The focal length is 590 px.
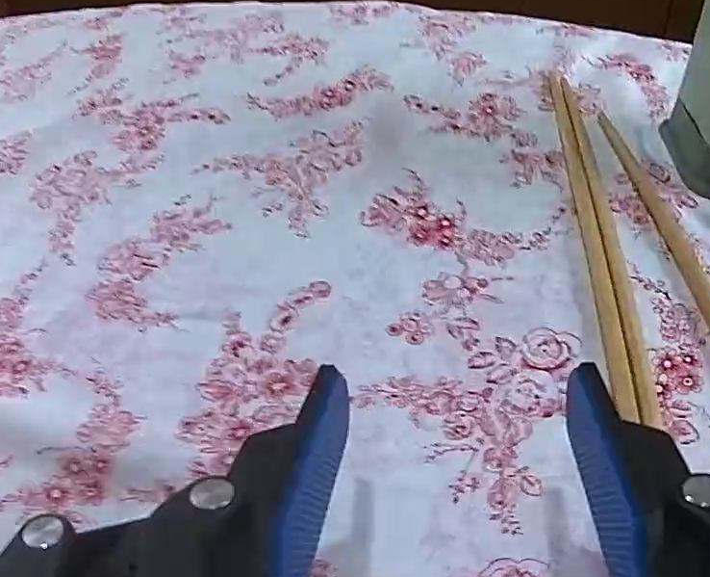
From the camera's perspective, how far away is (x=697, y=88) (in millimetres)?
224

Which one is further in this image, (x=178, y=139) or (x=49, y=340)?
(x=178, y=139)

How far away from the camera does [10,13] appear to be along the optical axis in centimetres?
146.3

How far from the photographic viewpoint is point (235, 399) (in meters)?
0.182

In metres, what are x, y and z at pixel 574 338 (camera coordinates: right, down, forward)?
(0.073, 0.018, 0.189)

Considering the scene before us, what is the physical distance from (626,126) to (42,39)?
39.2 cm

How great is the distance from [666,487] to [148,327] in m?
0.174

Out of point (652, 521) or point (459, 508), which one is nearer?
point (652, 521)

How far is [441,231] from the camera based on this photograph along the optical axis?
0.737 feet

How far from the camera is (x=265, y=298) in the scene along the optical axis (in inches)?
8.14

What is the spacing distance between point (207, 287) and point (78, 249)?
0.210 feet

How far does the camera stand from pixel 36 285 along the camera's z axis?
8.42 inches

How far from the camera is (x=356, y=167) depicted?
25.0 centimetres

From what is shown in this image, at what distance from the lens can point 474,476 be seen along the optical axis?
0.530ft

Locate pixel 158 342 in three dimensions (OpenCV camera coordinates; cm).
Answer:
(-6.8, 1.9, 19.6)

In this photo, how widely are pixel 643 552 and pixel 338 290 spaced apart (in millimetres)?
155

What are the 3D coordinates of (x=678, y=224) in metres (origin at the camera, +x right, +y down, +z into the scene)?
(0.132, -0.025, 0.216)

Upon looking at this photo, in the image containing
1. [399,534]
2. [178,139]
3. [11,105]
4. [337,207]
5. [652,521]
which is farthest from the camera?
[11,105]

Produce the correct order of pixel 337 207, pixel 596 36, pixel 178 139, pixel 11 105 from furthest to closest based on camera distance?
pixel 596 36, pixel 11 105, pixel 178 139, pixel 337 207

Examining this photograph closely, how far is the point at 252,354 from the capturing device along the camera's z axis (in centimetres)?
19.2

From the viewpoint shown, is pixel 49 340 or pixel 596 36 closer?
pixel 49 340

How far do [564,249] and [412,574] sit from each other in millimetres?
134

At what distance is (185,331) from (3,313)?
0.082 m
